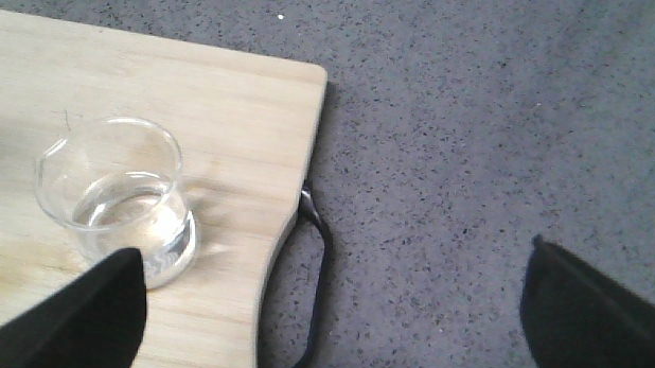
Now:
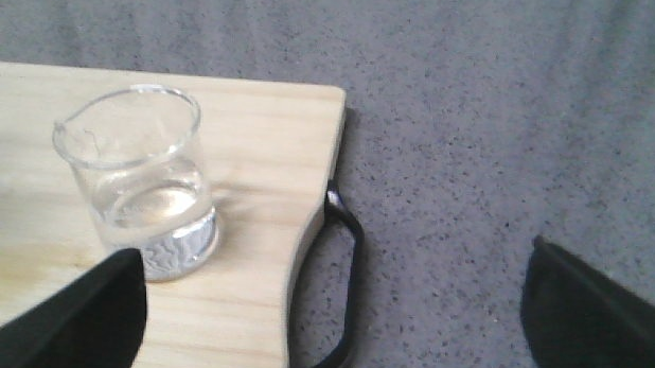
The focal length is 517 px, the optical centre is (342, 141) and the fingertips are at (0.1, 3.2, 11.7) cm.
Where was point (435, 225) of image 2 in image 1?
[399, 228]
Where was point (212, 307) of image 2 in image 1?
[189, 320]
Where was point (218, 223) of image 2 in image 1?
[196, 229]
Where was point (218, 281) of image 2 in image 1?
[195, 293]
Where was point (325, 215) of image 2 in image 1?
[298, 216]
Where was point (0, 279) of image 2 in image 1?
out of view
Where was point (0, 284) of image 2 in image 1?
out of view
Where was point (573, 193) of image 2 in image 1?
[531, 199]
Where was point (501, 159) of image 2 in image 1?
[470, 156]
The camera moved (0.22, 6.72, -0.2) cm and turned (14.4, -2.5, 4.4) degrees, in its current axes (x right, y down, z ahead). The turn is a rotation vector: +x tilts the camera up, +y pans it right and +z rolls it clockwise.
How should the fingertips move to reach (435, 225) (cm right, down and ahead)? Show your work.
In image 1: (399, 228)
Lens distortion: small
With the camera's turn undone = (399, 228) rotated by (-14.4, 2.5, -4.4) degrees = (440, 365)
Parallax in y = 365 − 225 = 140 px
Pixels from centre = 365 − 141 = 224 px
Depth = (focal length × move down − pixels from centre × move ahead) / parallax = (517 × 6.72 − 224 × (-0.2)) / 140 = (3474.24 − (-44.8)) / 140 = 3519.04 / 140 = 25.1 cm
Right of the camera = (x − centre x) × depth / focal length = (435 − 342) × 25.1 / 517 = 4.5 cm
Down from the camera = (y − centre y) × depth / focal length = (225 − 141) × 25.1 / 517 = 4.1 cm
Offset = (right, down, depth) − fingertips = (4.5, 4.1, 25.1) − (0.1, 3.2, 11.7) = (4.4, 0.9, 13.4) cm
Would the fingertips close on that exact spot? no
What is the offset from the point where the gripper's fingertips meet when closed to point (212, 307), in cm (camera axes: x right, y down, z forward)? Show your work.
In image 1: (189, 320)
Lens distortion: small
With the camera's turn undone = (189, 320) rotated by (-14.4, 2.5, -4.4) degrees = (216, 492)
Parallax in y = 492 − 307 = 185 px
Pixels from centre = 492 − 141 = 351 px
Depth = (focal length × move down − pixels from centre × move ahead) / parallax = (517 × 6.72 − 351 × (-0.2)) / 185 = (3474.24 − (-70.2)) / 185 = 3544.44 / 185 = 19.2 cm
Right of the camera = (x − centre x) × depth / focal length = (212 − 342) × 19.2 / 517 = -4.8 cm
Down from the camera = (y − centre y) × depth / focal length = (307 − 141) × 19.2 / 517 = 6.2 cm
Offset = (right, down, depth) − fingertips = (-4.8, 6.2, 19.2) − (0.1, 3.2, 11.7) = (-4.9, 3.0, 7.5) cm
Would the fingertips close on that exact spot? no
